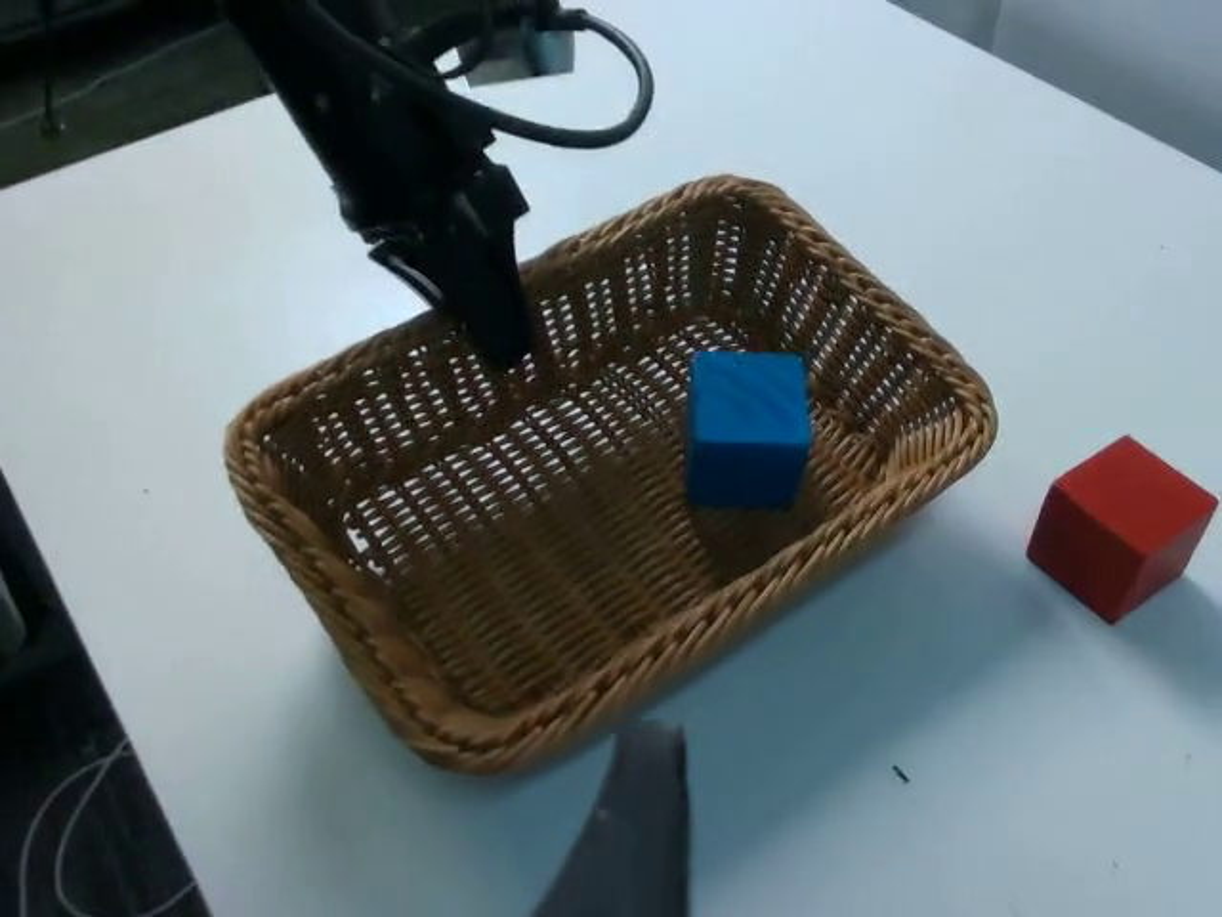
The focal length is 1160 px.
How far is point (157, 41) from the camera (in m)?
2.447
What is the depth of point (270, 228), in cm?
73.5
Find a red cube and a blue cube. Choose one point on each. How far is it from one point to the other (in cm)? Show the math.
Red cube: at (1119, 526), depth ≈ 48.5 cm
Blue cube: at (747, 425), depth ≈ 51.3 cm
Gap in the image plane ≈ 15.6 cm
Depth gap = 51.3 - 48.5 = 2.8 cm
Straight-line distance = √(gap in the image plane² + depth gap²) = √(15.6² + 2.8²) = 15.8 cm
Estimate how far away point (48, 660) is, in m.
1.492
